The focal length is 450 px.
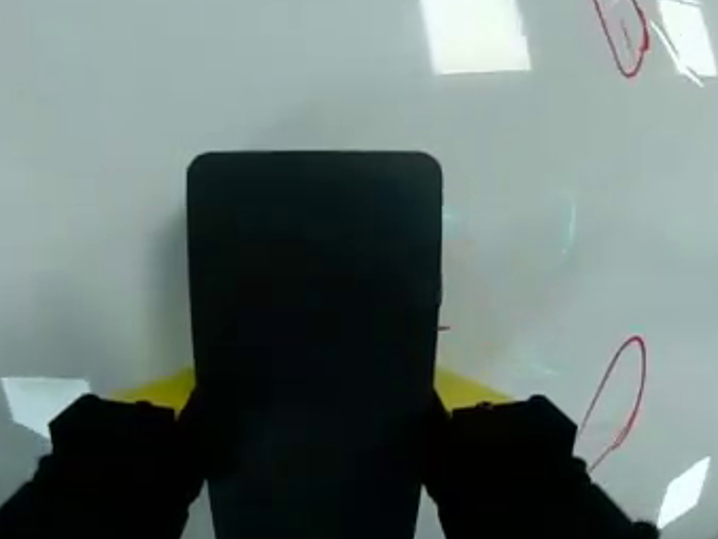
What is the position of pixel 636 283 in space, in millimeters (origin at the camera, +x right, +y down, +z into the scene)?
(97, 8, 134)

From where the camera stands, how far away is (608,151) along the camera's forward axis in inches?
4.94

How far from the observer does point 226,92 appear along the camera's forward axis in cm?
10.5

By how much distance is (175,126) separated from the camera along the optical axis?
0.104 m

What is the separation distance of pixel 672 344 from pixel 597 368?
41 millimetres

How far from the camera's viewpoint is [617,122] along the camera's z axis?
0.125 metres

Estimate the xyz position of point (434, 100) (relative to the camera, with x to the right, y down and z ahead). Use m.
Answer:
(0.021, -0.045, 0.114)

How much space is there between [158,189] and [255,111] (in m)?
0.033

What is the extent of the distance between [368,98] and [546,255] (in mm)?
69

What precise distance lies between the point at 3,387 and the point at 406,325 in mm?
125

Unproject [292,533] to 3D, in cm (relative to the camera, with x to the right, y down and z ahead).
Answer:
(-1.3, 6.2, 9.0)

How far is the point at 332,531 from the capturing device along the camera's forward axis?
0.090 m

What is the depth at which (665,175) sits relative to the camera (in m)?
0.131

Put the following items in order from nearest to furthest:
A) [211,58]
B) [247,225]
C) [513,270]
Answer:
[247,225] < [211,58] < [513,270]

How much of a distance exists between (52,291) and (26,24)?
82mm

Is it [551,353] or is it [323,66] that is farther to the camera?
[551,353]

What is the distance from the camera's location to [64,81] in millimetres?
96

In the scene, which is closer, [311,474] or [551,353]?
[311,474]

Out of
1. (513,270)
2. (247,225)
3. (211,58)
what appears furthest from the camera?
(513,270)

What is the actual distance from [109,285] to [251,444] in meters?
0.059

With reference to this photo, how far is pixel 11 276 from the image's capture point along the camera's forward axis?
0.101 meters

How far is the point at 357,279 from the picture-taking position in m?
0.080
